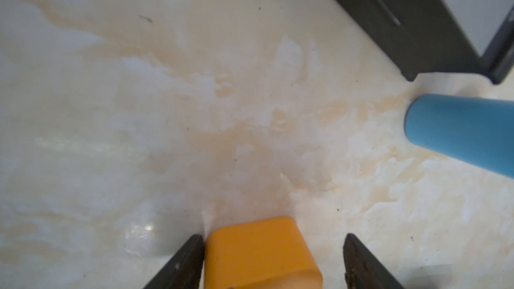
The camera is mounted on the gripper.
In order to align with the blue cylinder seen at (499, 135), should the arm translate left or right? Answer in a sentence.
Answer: Relative to the gripper, the blue cylinder seen at (499, 135) is on the right.
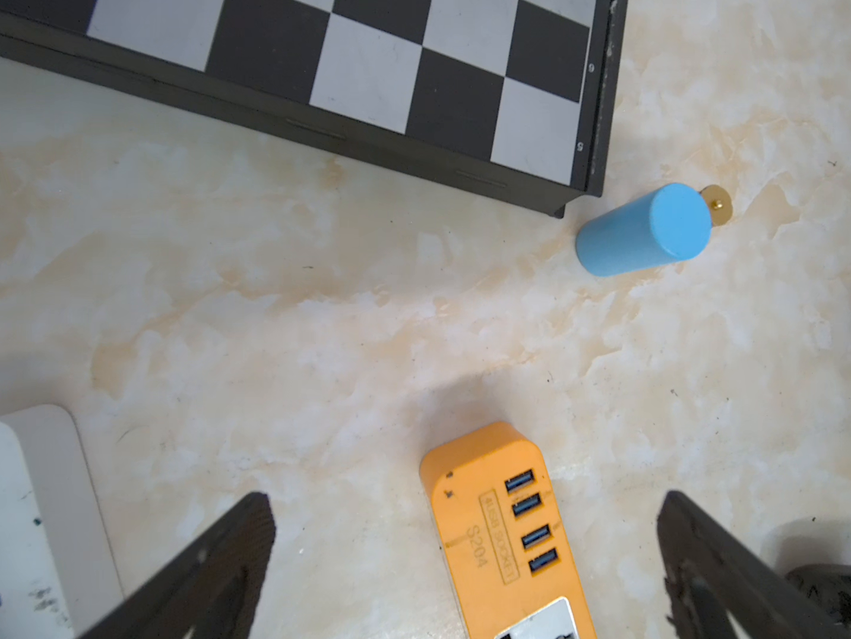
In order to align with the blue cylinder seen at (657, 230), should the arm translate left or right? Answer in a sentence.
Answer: Relative to the gripper, the blue cylinder seen at (657, 230) is on the right.
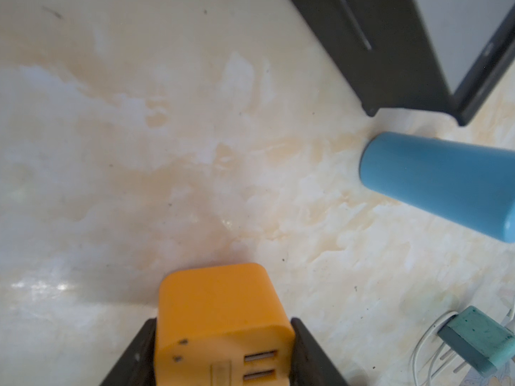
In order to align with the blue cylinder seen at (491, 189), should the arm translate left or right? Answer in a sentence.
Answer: Relative to the gripper, the blue cylinder seen at (491, 189) is on the right.
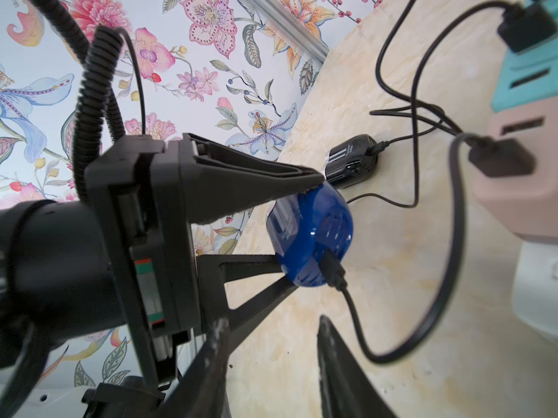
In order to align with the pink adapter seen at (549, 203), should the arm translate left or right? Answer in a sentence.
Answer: Relative to the gripper, the pink adapter seen at (549, 203) is on the right.
